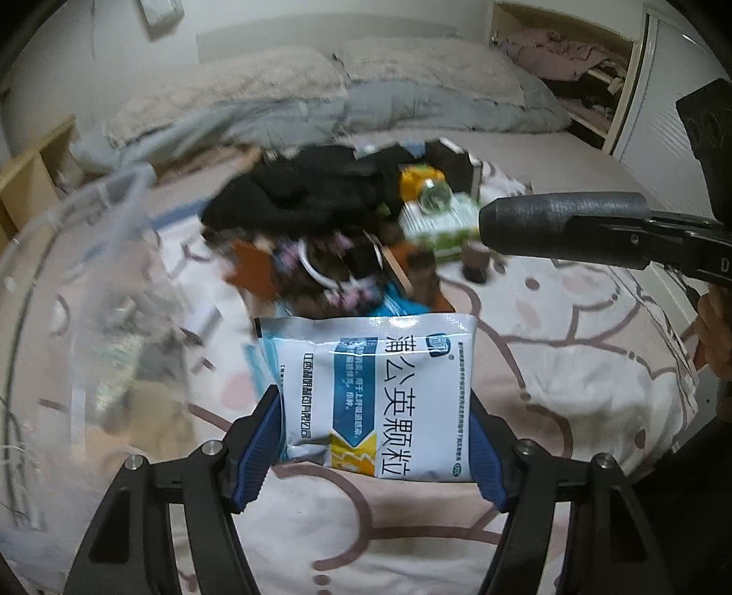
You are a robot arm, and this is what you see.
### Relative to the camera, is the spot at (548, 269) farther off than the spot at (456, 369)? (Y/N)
Y

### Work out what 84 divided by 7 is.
84 divided by 7 is 12.

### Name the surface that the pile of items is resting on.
The items are on a bed covered with a patterned, light-coloured sheet.

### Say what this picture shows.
A gripper with blue-padded jaws holds a white and blue packet with Chinese writing above a bed, with a pile of mixed items behind it.

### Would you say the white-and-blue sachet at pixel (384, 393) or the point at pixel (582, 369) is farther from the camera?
I'd go with the point at pixel (582, 369).

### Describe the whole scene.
In a bedroom, a black gripper with blue pads grips a white and blue packet over a bed with a patterned sheet. Behind the packet is a heap of mixed items, including something black and soft, with pillows at the head of the bed. A clear plastic container stands on the left, and another black gripper-like device reaches in from the right near a hand.

